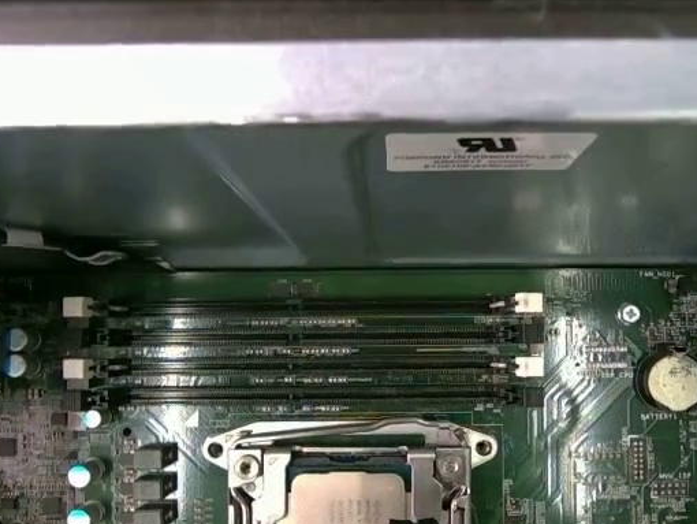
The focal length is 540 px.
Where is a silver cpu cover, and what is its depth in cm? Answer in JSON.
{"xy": [319, 487], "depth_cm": 18.2}
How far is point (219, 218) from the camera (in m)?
0.128
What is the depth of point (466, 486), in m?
0.184
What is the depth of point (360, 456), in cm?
18.6
